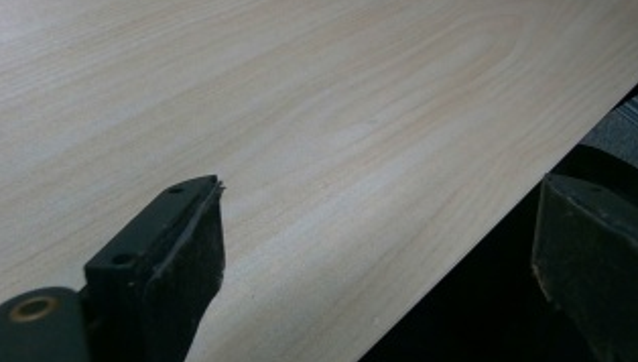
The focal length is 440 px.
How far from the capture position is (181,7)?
0.611ft

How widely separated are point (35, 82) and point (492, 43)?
188 millimetres

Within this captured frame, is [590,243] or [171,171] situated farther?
[171,171]

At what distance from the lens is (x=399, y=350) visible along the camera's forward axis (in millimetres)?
130

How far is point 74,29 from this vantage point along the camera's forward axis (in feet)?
0.56

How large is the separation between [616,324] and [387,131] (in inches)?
4.25

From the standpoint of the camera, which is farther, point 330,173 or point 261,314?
point 330,173

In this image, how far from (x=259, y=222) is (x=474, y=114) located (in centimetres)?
9.9

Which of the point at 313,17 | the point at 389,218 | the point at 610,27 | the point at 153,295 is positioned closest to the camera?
the point at 153,295

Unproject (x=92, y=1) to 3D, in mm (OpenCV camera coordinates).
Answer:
(-91, -73, 181)

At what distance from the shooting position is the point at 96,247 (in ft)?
0.43

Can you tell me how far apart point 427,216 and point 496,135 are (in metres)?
0.05

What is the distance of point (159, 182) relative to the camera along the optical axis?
0.14m

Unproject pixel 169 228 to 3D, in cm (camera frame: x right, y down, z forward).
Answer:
(-2.5, 0.8, 7.6)

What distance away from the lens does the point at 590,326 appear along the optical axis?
7.7cm

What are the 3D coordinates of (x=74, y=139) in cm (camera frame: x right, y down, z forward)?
(-8.0, -1.4, 14.8)

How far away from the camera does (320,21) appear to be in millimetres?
193

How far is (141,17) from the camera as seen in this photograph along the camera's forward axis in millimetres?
180

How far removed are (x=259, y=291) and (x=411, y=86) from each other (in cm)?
10.4

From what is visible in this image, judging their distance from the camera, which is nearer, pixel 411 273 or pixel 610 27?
pixel 411 273

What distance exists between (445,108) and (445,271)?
0.228 ft

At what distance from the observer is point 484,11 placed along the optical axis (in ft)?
0.70

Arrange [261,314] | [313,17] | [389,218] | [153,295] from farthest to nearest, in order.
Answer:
[313,17] → [389,218] → [261,314] → [153,295]
